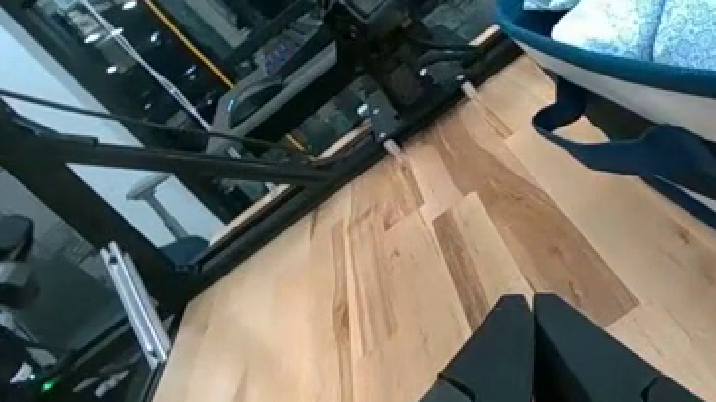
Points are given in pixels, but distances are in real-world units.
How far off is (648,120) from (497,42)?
1.786 ft

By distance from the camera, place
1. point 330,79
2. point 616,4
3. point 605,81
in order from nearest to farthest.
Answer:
point 605,81 < point 616,4 < point 330,79

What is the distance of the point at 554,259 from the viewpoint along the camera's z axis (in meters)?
0.374

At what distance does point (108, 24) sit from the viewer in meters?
3.487

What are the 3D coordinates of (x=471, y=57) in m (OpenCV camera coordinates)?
(0.136, -0.170, 0.745)

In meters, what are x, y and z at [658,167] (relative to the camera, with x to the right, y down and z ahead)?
(0.116, -0.013, 0.231)

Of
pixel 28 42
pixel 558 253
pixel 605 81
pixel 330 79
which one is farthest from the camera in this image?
pixel 28 42

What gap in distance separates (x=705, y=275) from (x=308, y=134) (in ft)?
2.829

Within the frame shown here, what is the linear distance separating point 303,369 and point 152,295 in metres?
0.368

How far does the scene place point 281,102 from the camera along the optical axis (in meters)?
1.104

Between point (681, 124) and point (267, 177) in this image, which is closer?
point (681, 124)

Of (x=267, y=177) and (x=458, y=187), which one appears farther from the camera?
(x=267, y=177)

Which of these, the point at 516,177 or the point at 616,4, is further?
the point at 516,177

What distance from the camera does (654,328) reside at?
0.917 feet

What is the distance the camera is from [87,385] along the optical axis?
2.652 feet

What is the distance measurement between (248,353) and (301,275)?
95mm

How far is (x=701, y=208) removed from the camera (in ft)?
0.965

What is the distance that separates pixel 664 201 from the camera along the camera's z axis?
0.342 m

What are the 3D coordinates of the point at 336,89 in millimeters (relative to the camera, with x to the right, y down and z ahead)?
(-32, -194, 1128)

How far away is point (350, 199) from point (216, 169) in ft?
0.488

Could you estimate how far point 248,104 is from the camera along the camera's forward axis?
1.171 m

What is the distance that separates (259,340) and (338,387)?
0.166 meters

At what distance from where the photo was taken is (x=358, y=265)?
56.2 cm
